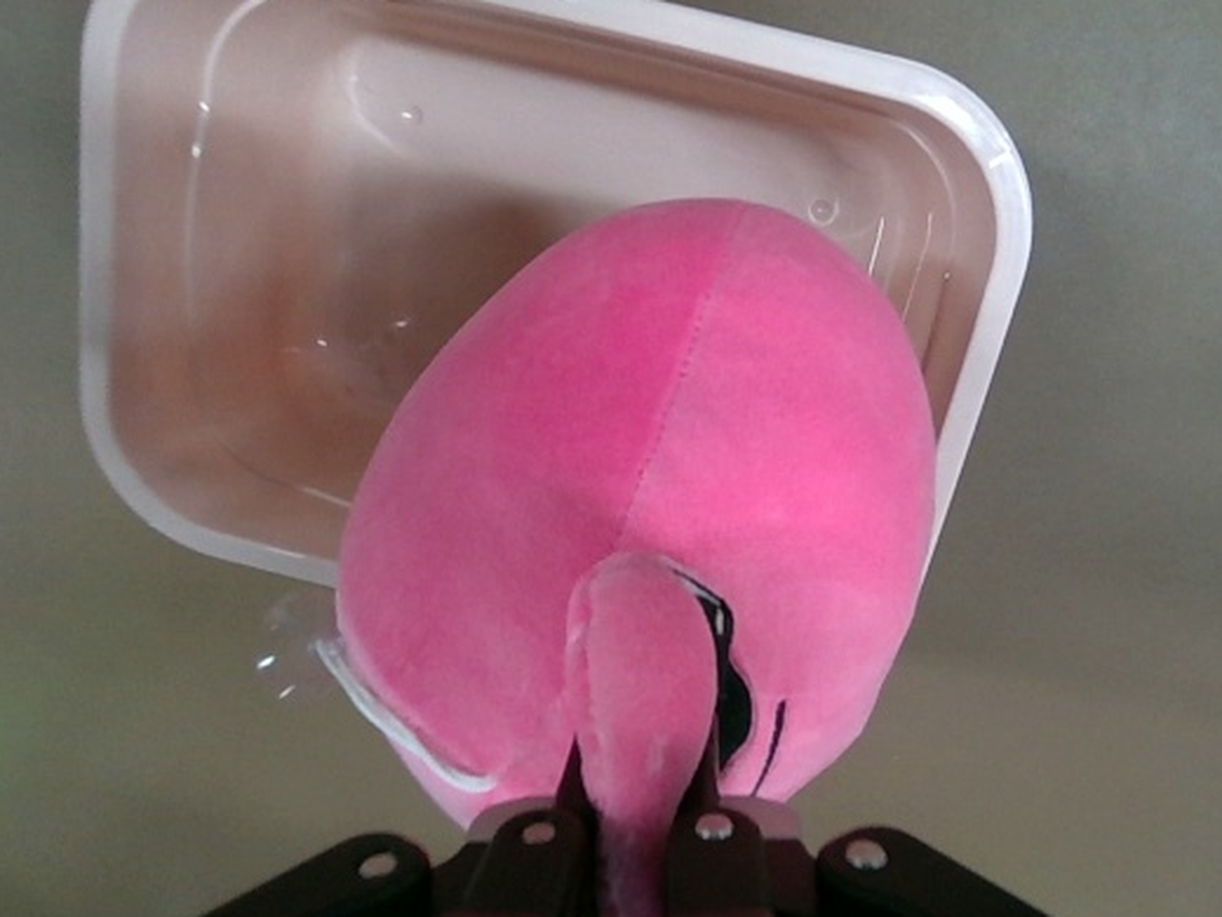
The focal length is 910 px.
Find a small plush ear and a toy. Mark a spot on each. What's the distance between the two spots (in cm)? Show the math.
Small plush ear: pixel (642, 661), depth ≈ 13.8 cm
Toy: pixel (642, 520), depth ≈ 17.4 cm
Difference in the image plane ≈ 1.8 cm
Depth difference = 17.4 - 13.8 = 3.6 cm
Total distance = sqrt(difference in the image plane^2 + depth difference^2) = sqrt(1.8^2 + 3.6^2) = 4.0 cm
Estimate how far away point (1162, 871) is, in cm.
55.1
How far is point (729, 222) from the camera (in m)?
0.217
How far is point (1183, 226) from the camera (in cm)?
43.7
